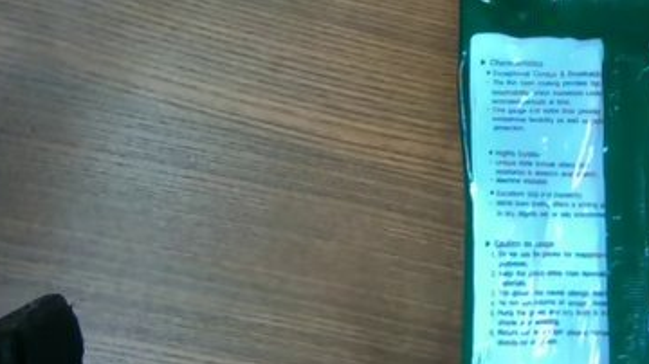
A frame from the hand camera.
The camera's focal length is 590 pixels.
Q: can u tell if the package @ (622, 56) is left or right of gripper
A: right
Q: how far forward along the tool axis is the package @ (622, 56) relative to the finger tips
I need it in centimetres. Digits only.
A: 15
